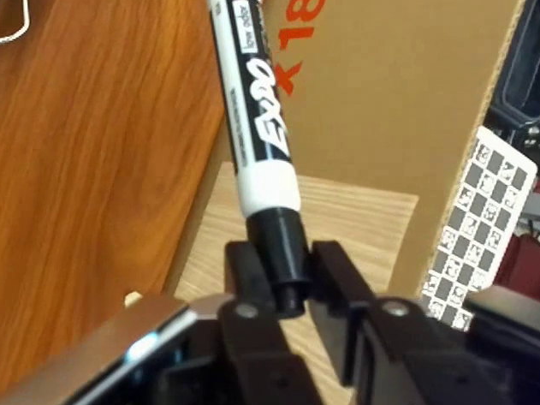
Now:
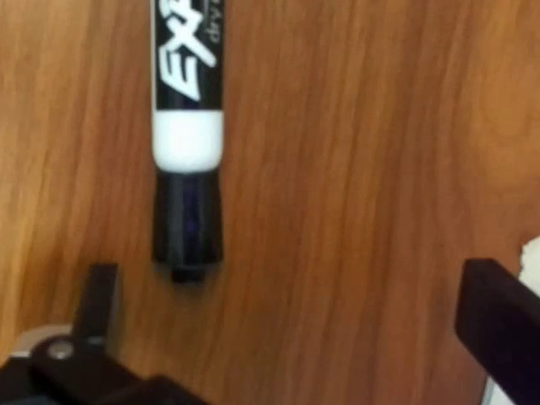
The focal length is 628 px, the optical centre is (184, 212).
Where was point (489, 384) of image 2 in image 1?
hidden
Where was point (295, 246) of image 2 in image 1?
[17, 286]
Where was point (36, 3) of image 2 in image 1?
out of view
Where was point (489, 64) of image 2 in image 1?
[118, 213]
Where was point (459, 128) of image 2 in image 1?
[102, 239]
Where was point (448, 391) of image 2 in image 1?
hidden
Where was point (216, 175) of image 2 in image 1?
moved
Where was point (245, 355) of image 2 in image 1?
out of view
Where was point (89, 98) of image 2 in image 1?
out of view
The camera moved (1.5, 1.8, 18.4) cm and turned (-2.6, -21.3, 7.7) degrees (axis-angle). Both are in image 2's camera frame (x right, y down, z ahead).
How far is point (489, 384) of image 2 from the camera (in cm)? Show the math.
Match in image 1: hidden, so can't triangulate
Estimated depth ≈ 17.8 cm
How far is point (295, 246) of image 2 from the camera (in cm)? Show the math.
Match in image 1: (17, 286)
Lens distortion: small
Without the rotation = (17, 286) rotated by (2.6, 21.3, -7.7) degrees = (263, 261)
Parallax in x = 263 − 295 = -32 px
Pixels from centre = 263 − 184 = 79 px
Depth = (focal length × move right − pixels from centre × move ahead) ÷ parallax = (628 × 1.5 − 79 × 18.4) ÷ (-32) = (942 − 1453.6) ÷ (-32) = -511.6 ÷ (-32) = 16.0 cm
